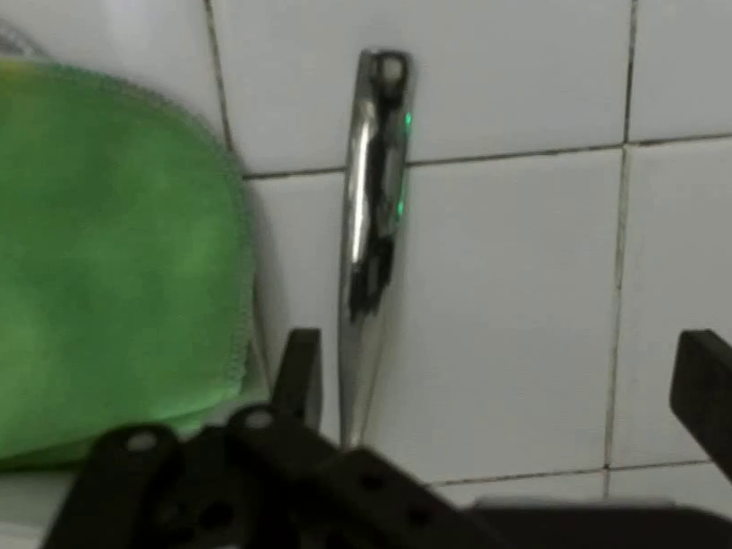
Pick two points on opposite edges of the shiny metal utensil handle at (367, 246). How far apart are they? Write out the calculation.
True size ≈ 1.6 cm
Opposite edges: (341, 245), (396, 249)
Apparent size = √((396 − 341)² + (249 − 245)²) = 55 px
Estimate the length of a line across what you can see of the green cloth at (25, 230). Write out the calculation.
True size ≈ 10.9 cm
Opposite edges: (25, 53), (25, 469)
Apparent size = 469 − 53 = 416 px
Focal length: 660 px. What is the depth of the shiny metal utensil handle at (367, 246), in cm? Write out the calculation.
Depth = focal length × true size ÷ apparent size = 660 × 1.6 ÷ 55 = 19.2 cm
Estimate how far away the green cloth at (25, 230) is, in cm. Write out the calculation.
Depth = focal length × true size ÷ apparent size = 660 × 10.9 ÷ 416 = 17.3 cm
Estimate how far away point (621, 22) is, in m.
0.175
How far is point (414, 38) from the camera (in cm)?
17.5
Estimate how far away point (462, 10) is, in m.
0.173
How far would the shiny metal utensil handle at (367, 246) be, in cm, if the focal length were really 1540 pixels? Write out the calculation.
Depth = focal length × true size ÷ apparent size = 1540 × 1.6 ÷ 55 = 44.8 cm
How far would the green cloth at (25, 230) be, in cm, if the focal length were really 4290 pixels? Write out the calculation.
Depth = focal length × true size ÷ apparent size = 4290 × 10.9 ÷ 416 = 112.4 cm
